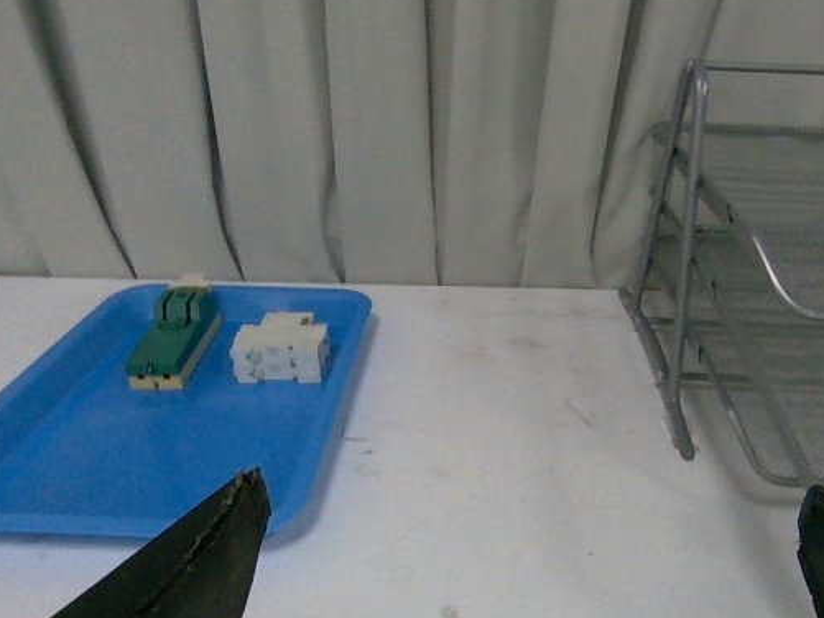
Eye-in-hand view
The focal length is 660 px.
[INFO] required jaw opening for the green flat component at x=173, y=341: 2 inches
[INFO] the rack at x=686, y=267 depth estimate: 21 inches
